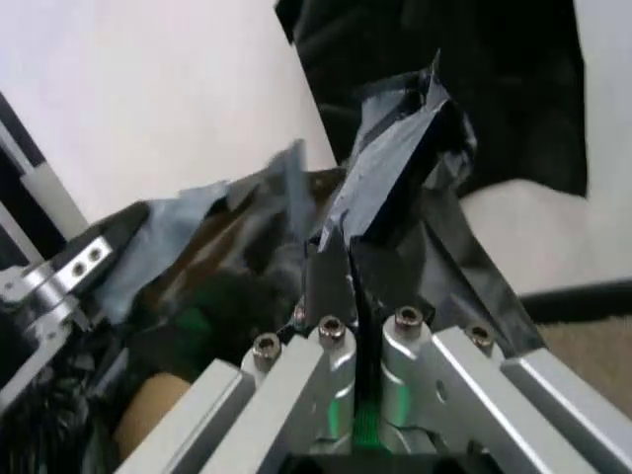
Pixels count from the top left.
Could you estimate how far the surface at (x=149, y=193) is from the camera? Answer in centimetres. Digits only.
63.5
how far away is the surface at (x=83, y=245) from the surface at (x=286, y=132)
Answer in centimetres. Digits only.
34.8
Length of the straight line joining the surface at (x=456, y=29) and the surface at (x=223, y=123)? Answer in centimetres. Digits only.
34.8
